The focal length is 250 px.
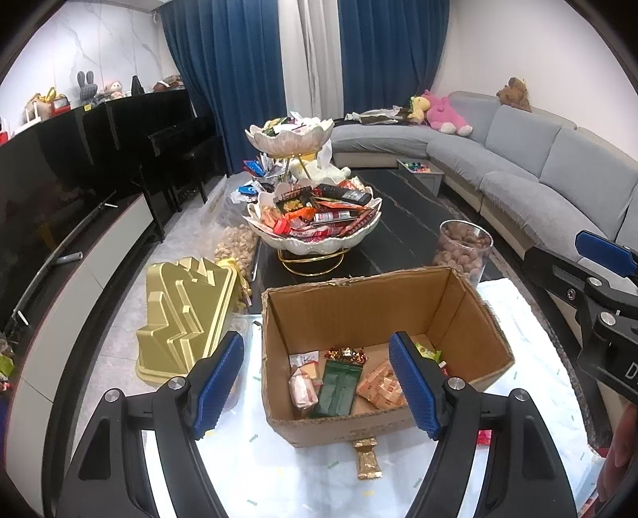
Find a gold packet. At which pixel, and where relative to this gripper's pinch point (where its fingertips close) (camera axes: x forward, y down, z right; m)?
[367,458], offset (0.103, 0.197, 0.064)

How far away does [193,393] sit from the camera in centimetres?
7.3

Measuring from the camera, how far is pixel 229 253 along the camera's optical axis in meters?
0.548

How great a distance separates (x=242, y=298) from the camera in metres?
0.395

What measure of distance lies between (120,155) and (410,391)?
1836 mm

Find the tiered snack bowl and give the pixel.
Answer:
(316, 235)

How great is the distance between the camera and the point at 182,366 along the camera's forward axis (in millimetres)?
236

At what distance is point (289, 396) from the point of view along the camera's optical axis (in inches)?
10.65

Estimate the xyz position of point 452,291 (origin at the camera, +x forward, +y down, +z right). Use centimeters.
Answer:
(28.1, 2.6, 17.5)

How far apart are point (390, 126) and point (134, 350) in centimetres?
224.7

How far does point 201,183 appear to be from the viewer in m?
1.727

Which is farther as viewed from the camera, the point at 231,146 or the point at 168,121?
the point at 231,146

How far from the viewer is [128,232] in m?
1.113

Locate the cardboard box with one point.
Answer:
(382, 350)

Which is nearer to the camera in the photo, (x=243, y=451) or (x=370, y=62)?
(x=243, y=451)

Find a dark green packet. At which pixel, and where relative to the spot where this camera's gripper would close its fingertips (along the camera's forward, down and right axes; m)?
[339,384], offset (0.171, 0.117, 0.031)

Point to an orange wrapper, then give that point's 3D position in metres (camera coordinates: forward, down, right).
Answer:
[381, 387], at (0.279, 0.149, 0.083)

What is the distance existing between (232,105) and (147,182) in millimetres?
1241

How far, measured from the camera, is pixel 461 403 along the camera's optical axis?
6.5 centimetres

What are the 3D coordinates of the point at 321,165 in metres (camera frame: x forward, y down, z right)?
(0.725, -0.333, 0.017)

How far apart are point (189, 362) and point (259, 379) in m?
0.129

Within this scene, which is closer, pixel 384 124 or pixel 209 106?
pixel 384 124
